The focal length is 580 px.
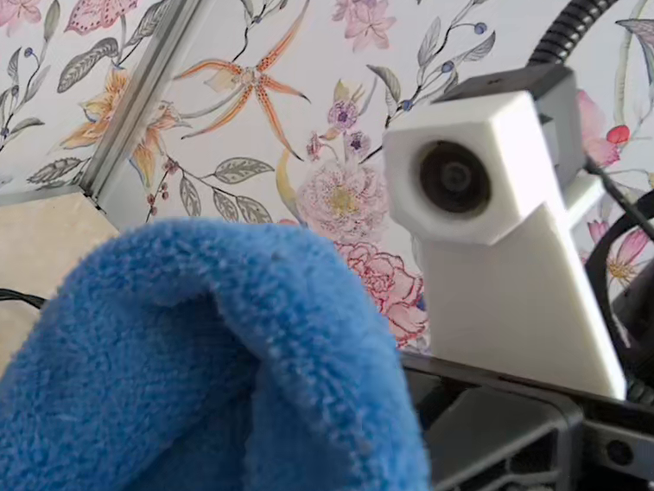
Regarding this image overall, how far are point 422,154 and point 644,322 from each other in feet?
0.35

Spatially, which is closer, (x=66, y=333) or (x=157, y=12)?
(x=66, y=333)

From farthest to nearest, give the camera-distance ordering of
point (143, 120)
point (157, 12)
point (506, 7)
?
1. point (143, 120)
2. point (157, 12)
3. point (506, 7)

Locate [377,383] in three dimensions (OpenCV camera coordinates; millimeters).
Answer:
(6, 18, 88)

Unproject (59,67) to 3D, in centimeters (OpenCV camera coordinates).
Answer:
(-32.8, -20.7, 65.9)

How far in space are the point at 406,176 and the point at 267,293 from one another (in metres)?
0.09

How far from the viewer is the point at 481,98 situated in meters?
0.16

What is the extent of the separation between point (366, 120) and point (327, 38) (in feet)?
0.36

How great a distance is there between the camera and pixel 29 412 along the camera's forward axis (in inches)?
3.32

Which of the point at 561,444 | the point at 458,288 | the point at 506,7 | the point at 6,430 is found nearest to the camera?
the point at 6,430

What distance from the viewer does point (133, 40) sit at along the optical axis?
0.76 m

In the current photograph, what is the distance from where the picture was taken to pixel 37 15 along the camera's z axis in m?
0.58

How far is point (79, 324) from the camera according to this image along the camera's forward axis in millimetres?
85

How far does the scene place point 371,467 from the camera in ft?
0.28

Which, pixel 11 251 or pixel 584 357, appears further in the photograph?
pixel 11 251

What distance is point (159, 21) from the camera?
786 millimetres

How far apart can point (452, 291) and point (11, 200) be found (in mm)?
726

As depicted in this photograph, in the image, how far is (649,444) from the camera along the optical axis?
163 millimetres

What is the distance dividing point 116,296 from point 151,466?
29mm

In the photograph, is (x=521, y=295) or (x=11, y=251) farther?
(x=11, y=251)

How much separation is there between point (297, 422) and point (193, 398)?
0.71 inches

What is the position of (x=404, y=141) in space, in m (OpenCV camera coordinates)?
(0.018, -0.025, 0.163)

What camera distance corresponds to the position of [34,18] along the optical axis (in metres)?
0.57
